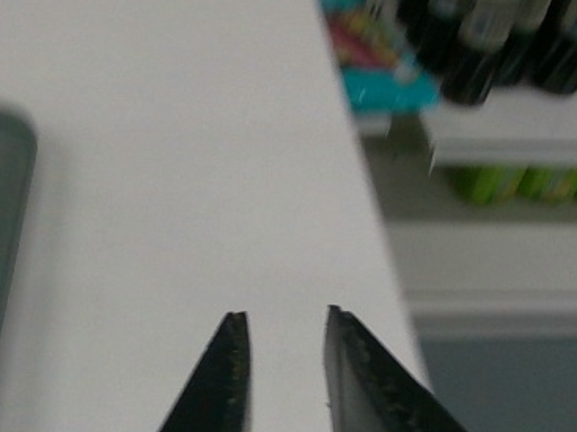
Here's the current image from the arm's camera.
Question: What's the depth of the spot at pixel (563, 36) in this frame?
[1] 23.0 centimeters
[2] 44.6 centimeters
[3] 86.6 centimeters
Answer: 3

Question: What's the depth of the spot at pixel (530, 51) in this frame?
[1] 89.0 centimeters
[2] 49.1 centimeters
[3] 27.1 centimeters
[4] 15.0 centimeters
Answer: 1

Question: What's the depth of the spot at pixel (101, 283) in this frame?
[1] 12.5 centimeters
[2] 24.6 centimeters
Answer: 2

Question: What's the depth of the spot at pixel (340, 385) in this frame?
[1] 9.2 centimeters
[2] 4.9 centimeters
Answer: 1

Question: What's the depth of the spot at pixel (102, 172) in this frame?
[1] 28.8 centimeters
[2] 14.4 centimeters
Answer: 1

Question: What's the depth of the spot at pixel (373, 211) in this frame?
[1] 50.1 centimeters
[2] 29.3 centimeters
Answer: 2

